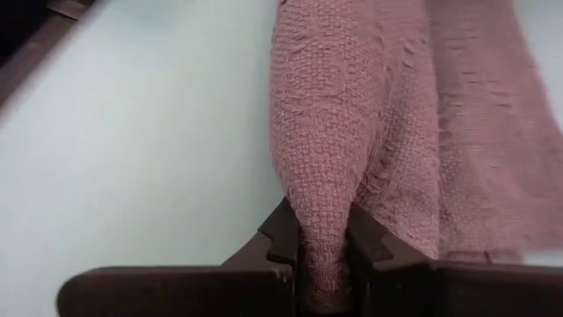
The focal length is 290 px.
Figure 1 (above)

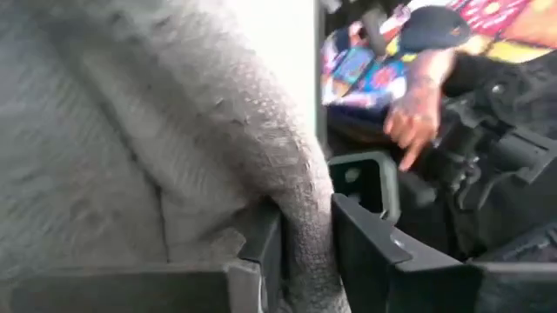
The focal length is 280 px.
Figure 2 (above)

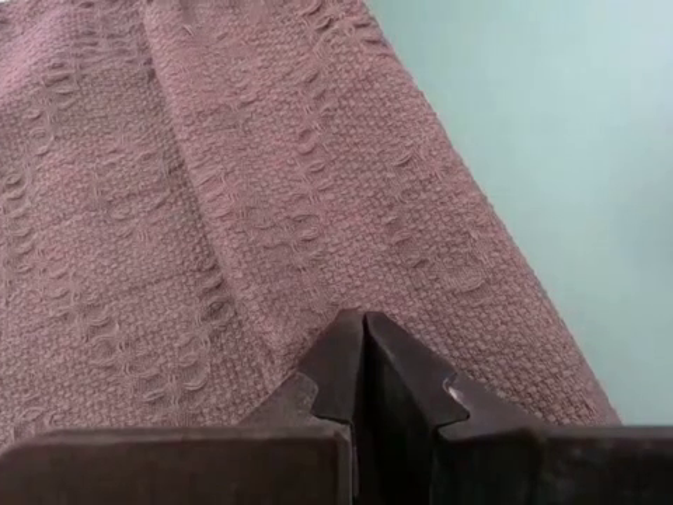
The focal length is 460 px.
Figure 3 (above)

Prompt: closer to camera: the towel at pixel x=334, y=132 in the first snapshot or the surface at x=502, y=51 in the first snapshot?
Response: the towel at pixel x=334, y=132 in the first snapshot

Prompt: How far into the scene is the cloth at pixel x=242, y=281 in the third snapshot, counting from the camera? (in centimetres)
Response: ~11.5 cm

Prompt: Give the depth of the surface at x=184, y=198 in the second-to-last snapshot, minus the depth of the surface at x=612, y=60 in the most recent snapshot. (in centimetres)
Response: -2.9 cm

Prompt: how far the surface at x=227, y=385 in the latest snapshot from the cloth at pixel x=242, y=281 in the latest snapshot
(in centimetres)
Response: ~2.6 cm

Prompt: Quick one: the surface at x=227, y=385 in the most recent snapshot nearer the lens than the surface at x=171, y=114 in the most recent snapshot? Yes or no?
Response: yes

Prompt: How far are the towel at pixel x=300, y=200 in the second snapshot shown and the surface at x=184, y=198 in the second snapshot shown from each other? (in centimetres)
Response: ~3.8 cm

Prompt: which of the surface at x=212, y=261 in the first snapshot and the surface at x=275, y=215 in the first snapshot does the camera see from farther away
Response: the surface at x=212, y=261 in the first snapshot

